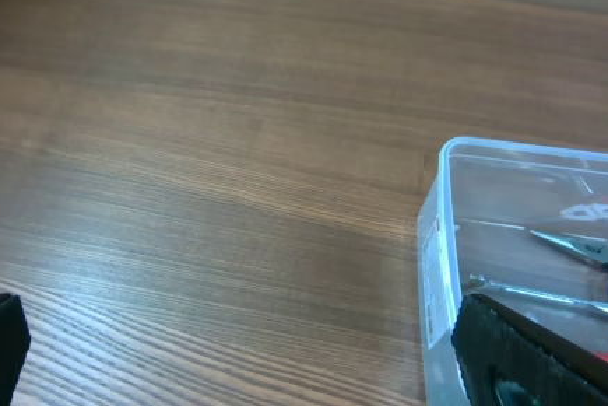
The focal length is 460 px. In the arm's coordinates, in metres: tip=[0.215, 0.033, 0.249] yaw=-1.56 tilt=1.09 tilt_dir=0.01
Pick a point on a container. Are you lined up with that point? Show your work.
Container: at (510, 184)
Spot straight below the gripper: below the image
Gap right in the image: about 0.210 m
Gap up in the image: about 0.165 m
Image right, in the arm's axes = (cos(yaw), sin(yaw)) = (cos(-1.56), sin(-1.56)) = (0.011, -1.000)
Image up, in the arm's axes = (-sin(yaw), cos(yaw)) = (1.000, 0.011)
Move = gap right * image right + gap up * image up = 0.210 * (0.011, -1.000) + 0.165 * (1.000, 0.011) = (0.167, -0.208) m
Target = tip + move = (0.215, 0.033) + (0.167, -0.208) = (0.382, -0.175) m
Length of the move = sqrt(0.167^2 + (-0.208)^2) = 0.267 m
Lined up (within 0.02 m)? 0.267 >= 0.02, so no
